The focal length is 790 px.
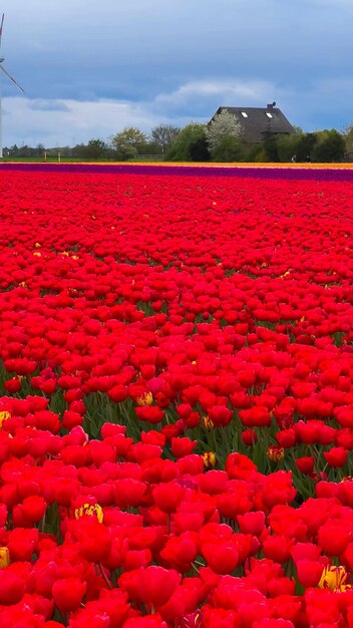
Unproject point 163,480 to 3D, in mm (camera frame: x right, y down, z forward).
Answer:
(-39, 522, 2492)

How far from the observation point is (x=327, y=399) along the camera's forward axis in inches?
130

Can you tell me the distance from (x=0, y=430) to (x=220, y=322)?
10.5 feet

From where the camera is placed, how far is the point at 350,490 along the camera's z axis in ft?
7.53

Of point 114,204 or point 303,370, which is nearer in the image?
point 303,370

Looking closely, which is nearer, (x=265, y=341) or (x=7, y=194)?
(x=265, y=341)

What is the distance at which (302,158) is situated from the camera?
58.8m

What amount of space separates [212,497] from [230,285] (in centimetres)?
406

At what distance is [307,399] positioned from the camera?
10.5 feet

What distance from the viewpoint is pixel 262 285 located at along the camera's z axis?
6477 millimetres

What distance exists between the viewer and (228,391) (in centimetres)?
348

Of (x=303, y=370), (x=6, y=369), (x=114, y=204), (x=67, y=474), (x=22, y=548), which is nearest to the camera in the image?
(x=22, y=548)

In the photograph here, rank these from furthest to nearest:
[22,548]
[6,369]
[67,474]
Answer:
[6,369] > [67,474] > [22,548]

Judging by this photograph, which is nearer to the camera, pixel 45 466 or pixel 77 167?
pixel 45 466

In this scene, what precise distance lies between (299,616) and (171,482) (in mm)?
614

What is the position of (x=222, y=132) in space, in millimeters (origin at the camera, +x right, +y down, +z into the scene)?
(4402, -17461, 76438)

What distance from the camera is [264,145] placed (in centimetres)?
6097

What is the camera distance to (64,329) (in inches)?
188

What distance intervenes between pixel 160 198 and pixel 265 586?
17.9 metres

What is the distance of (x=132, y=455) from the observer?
2748 millimetres

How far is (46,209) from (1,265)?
7162 mm

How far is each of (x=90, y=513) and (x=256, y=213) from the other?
1335cm

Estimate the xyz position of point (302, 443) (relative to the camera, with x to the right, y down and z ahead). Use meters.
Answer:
(0.56, 0.57, 3.50)
